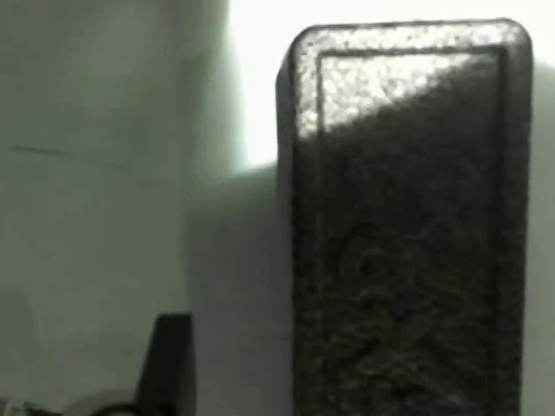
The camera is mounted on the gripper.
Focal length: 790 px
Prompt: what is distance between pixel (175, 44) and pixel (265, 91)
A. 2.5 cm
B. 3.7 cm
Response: A. 2.5 cm

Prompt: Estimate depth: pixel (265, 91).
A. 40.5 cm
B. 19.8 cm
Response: B. 19.8 cm

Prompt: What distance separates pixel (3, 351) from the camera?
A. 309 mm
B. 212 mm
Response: B. 212 mm

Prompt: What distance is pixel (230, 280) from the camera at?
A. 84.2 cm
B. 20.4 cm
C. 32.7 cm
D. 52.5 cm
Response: B. 20.4 cm

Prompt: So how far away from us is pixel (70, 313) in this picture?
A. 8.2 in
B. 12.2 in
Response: A. 8.2 in

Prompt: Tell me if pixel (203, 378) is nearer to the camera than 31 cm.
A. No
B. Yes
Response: B. Yes

